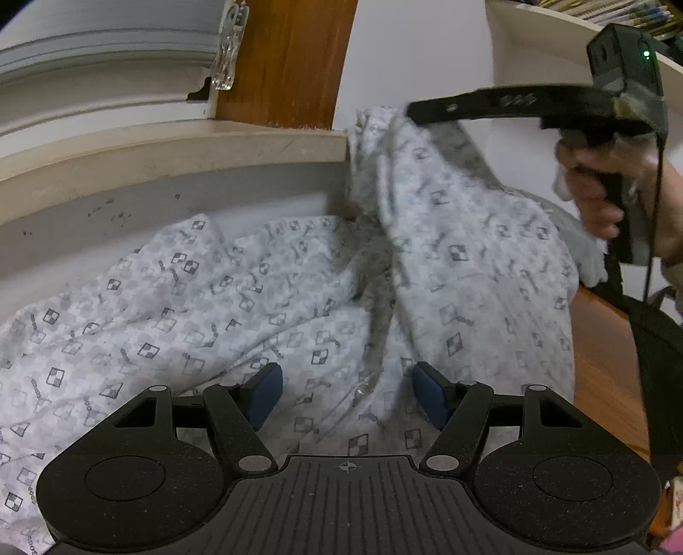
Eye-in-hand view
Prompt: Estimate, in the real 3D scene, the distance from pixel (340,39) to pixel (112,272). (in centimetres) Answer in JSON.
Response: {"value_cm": 28.6}

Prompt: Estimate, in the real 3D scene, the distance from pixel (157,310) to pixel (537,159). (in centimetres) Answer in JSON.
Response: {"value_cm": 81.6}

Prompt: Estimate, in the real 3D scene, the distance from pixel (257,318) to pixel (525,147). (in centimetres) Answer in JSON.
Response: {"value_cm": 76.5}

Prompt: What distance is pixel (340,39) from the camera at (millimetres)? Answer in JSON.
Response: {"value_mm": 238}

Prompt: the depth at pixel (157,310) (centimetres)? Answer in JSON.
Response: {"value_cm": 17.3}

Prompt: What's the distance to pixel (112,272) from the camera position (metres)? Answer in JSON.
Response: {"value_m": 0.183}

